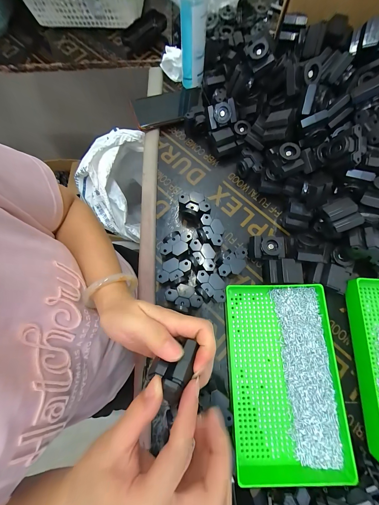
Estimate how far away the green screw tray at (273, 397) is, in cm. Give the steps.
Edges: (282, 285), (297, 487)
Actual span ≈ 29.6 cm
Span in the image = √((297 - 282)² + (487 - 285)²) = 203 px
Focal length ≈ 200 px
Depth = focal length × actual span / span in the image = 200 × 29.6 / 203 = 29.2 cm
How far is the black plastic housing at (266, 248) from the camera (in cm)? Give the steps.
Edges: (247, 248), (285, 248)
Actual span ≈ 6.4 cm
Span in the image = 285 - 247 = 38 px
Depth = focal length × actual span / span in the image = 200 × 6.4 / 38 = 33.7 cm
